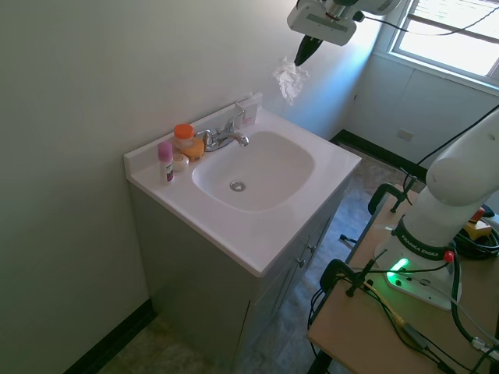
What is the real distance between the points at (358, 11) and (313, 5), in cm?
12.1
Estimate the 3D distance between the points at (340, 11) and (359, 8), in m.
0.101
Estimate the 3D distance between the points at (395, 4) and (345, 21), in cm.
14.5
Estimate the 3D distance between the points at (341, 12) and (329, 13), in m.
0.031
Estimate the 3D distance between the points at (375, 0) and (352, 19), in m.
0.157
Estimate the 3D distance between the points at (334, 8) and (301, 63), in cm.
17.6
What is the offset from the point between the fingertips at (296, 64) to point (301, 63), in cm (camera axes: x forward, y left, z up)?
-1.2, -1.2, -0.3
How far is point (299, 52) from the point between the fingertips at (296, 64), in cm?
3.7
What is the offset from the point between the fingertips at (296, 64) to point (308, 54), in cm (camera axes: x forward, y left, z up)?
-3.4, -2.8, 1.5
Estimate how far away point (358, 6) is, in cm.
64.6
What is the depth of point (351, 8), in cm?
75.2
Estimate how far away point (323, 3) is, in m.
0.748
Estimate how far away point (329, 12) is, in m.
0.762
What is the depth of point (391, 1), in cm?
65.4
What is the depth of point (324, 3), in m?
0.746
